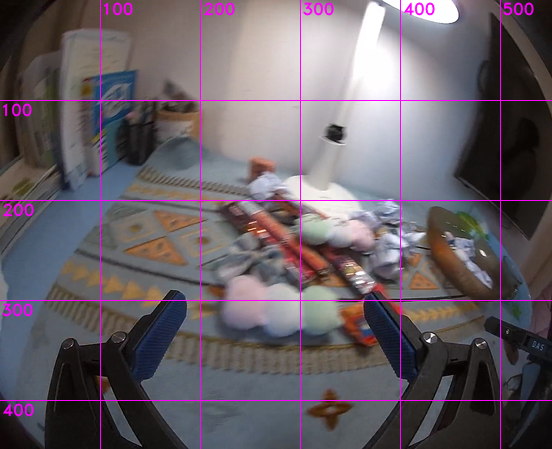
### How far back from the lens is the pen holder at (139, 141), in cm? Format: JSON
{"value_cm": 35.2}

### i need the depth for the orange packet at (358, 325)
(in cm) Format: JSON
{"value_cm": 19.0}

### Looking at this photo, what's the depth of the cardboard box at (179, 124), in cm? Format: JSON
{"value_cm": 32.4}

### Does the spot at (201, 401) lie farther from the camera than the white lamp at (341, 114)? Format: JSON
{"value": false}

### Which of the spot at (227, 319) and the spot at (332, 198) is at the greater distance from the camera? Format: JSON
{"value": "spot at (332, 198)"}

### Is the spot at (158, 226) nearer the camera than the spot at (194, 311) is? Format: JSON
{"value": false}

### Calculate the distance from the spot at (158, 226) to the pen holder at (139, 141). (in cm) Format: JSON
{"value_cm": 23.9}

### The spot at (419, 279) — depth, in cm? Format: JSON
{"value_cm": 29.1}

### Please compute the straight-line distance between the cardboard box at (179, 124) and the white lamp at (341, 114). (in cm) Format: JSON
{"value_cm": 29.1}

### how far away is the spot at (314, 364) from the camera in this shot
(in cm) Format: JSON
{"value_cm": 16.7}

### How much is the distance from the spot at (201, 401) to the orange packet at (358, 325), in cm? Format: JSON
{"value_cm": 16.6}

